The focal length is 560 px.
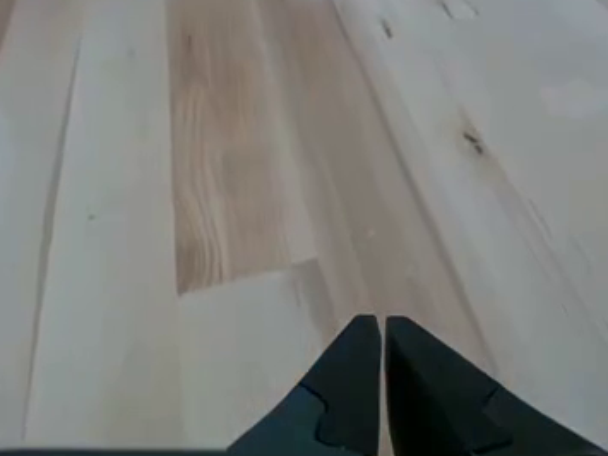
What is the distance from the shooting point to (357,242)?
0.174m

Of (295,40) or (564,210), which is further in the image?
(295,40)

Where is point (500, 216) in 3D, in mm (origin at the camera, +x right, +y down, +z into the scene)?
(60, -3, 169)

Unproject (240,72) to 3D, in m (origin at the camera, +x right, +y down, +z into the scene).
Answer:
(-0.027, -0.067, 0.245)

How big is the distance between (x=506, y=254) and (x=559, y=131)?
0.056 meters

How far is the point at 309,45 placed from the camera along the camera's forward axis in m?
0.249

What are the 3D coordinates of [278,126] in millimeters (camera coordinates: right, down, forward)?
(-10, -39, 217)

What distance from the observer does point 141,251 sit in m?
0.189

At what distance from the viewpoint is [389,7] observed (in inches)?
10.08

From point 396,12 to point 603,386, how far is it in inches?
7.24

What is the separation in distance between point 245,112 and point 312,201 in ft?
0.196

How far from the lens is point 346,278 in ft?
0.544

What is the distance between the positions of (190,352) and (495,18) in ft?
0.605

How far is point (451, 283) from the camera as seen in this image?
157 mm

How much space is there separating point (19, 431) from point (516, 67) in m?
0.207

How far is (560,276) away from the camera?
0.498 ft

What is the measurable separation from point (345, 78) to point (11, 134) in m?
0.147

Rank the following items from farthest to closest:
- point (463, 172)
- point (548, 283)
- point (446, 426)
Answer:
point (463, 172) → point (548, 283) → point (446, 426)

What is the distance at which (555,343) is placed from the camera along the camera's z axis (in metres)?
0.140

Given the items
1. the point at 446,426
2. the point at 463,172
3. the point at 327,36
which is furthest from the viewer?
the point at 327,36

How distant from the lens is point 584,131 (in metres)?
0.185

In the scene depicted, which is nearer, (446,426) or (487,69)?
(446,426)
